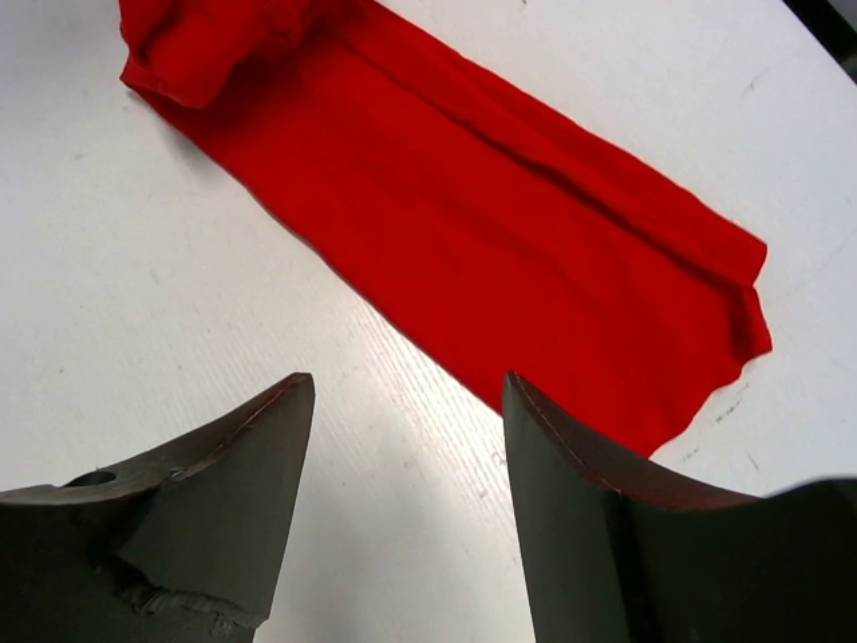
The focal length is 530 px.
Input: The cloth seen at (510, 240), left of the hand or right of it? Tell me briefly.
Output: The answer is right.
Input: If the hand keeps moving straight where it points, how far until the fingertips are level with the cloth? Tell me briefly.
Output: Estimated 17.5 cm.
